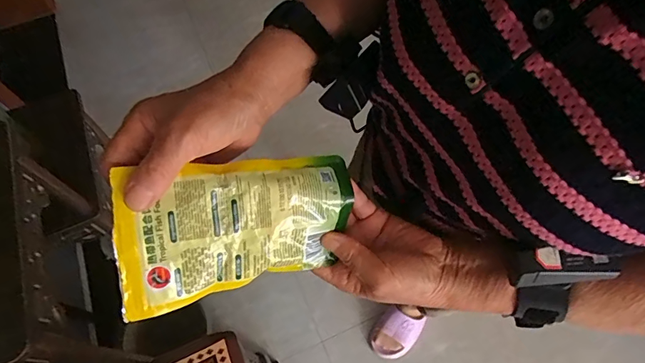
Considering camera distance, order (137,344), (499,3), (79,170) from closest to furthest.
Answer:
1. (499,3)
2. (79,170)
3. (137,344)

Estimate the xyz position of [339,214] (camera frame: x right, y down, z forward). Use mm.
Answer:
(14, 26, 331)

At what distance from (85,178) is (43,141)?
5.04 inches

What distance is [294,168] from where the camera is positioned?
1.035 ft

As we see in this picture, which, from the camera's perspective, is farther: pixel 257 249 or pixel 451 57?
pixel 257 249

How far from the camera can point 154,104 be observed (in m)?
0.280

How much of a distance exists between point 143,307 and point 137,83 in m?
1.813

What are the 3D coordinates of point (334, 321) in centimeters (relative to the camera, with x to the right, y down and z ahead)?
(3.6, 39.7, 118.5)

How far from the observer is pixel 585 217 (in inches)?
9.40

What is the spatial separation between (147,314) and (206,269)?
4.9 cm

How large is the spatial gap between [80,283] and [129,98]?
1.113 m

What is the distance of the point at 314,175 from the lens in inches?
12.52

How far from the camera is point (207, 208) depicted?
0.286 meters

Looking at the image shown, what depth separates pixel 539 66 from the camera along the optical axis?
8.58 inches

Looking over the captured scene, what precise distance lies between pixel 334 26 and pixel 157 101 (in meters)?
0.146

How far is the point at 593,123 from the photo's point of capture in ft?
0.684

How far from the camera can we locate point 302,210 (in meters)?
0.312

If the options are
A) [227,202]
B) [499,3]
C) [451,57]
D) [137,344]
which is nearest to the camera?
[499,3]

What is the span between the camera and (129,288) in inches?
11.01

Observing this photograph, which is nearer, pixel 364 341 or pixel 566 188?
pixel 566 188

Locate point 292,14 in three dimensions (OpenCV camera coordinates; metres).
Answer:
(-0.023, -0.127, 0.317)

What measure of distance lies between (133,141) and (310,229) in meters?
0.140
